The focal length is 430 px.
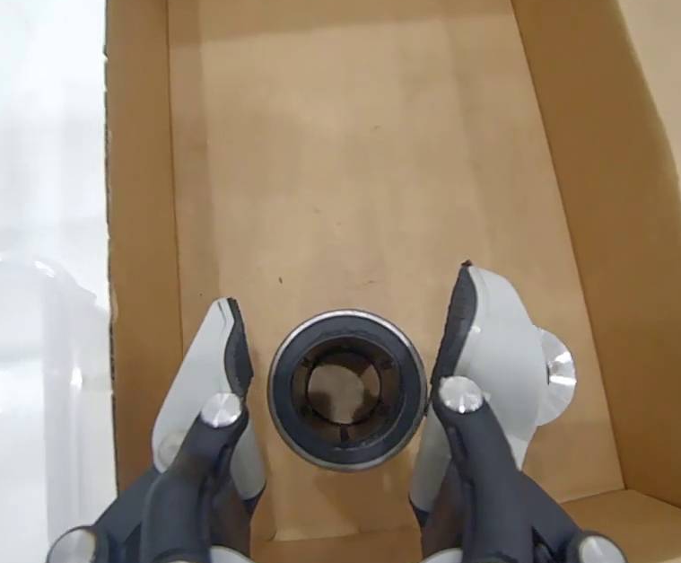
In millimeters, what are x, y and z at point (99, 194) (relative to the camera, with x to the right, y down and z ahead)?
(-129, -46, 230)

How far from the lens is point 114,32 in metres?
0.178

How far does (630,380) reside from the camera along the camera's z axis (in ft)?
0.607

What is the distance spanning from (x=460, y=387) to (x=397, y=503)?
12.9 cm

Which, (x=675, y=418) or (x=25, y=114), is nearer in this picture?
(x=675, y=418)

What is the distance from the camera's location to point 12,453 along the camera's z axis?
201 millimetres

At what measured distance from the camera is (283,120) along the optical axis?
235mm

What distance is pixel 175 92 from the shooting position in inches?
9.42

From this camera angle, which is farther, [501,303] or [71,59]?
[71,59]

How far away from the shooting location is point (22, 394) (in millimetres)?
207

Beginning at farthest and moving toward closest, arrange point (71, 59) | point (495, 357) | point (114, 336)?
point (71, 59), point (114, 336), point (495, 357)

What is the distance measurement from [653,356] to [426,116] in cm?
16.2

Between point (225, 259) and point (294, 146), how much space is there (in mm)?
70

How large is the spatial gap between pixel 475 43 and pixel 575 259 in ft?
0.446

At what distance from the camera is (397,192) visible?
0.226 m

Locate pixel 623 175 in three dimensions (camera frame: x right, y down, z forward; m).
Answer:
(0.122, -0.046, 0.182)

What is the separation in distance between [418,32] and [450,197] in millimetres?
102

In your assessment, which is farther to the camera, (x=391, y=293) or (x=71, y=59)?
(x=71, y=59)

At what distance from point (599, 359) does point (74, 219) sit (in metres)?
0.277

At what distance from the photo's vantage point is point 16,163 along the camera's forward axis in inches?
9.27

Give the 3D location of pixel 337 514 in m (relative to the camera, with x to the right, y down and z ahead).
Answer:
(-0.003, 0.106, 0.190)

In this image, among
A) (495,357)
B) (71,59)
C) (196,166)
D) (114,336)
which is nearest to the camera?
(495,357)

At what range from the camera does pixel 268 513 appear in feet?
0.624
